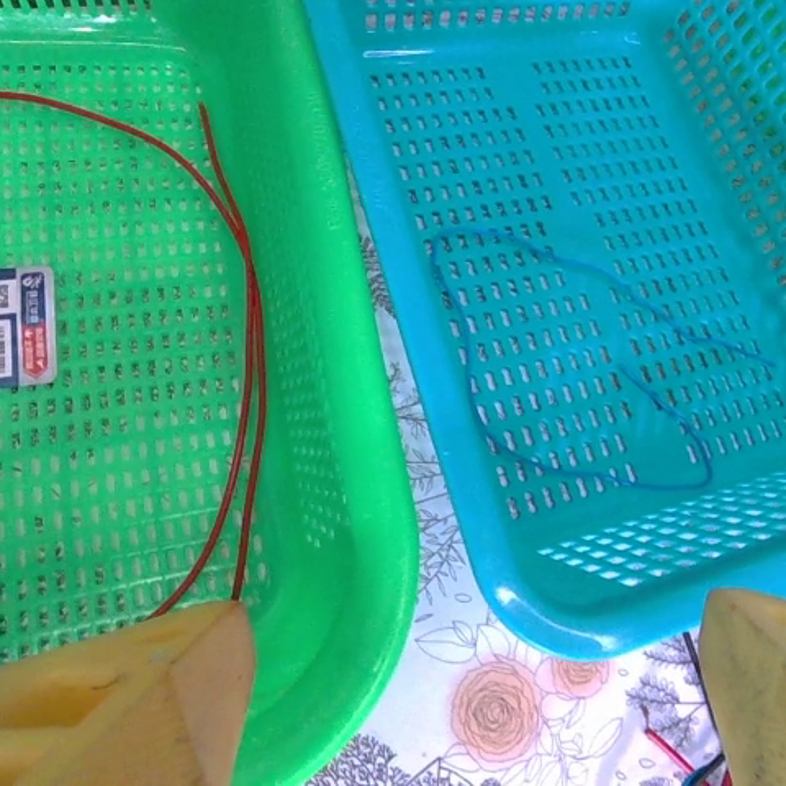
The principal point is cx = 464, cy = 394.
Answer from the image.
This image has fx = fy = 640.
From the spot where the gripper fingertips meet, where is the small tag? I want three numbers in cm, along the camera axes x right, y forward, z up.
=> (-19.3, 17.1, 5.9)
